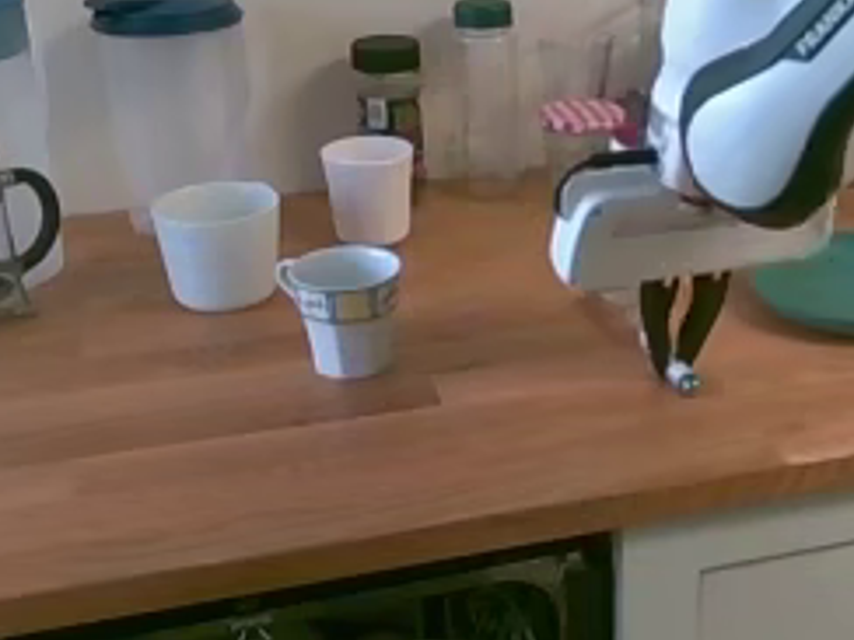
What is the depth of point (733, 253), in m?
0.957
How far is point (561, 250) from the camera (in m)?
0.917
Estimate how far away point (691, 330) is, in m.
1.007
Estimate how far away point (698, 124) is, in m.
0.748
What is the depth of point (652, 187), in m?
0.902
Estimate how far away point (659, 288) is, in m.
0.965
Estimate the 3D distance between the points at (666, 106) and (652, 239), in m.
0.097
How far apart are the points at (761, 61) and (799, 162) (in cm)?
5.6
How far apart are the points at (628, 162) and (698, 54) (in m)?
0.093
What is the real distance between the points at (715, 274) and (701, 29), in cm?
20.6
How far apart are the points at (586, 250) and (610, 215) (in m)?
0.029
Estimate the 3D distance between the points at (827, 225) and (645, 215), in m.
0.138
